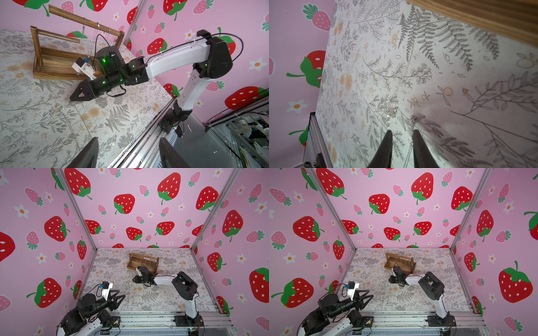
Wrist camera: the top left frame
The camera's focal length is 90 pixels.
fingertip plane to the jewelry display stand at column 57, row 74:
30.7 cm
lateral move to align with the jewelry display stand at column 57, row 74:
left by 30.1 cm
